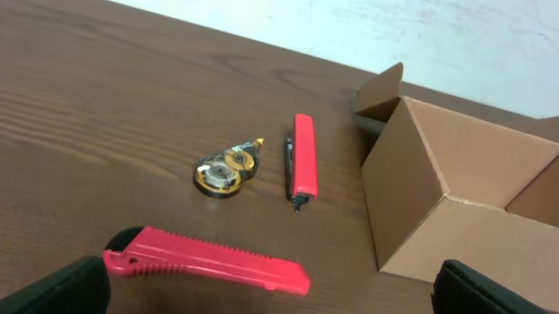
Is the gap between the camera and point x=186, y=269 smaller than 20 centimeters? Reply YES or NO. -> NO
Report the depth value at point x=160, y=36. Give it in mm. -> Depth: 505 millimeters.
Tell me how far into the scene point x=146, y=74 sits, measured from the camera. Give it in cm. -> Roughly 42.3 centimeters.
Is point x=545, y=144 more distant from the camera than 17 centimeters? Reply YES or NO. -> YES
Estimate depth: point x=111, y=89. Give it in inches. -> Estimated at 15.0 inches.
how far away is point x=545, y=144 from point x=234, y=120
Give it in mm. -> The distance is about 330 millimeters.
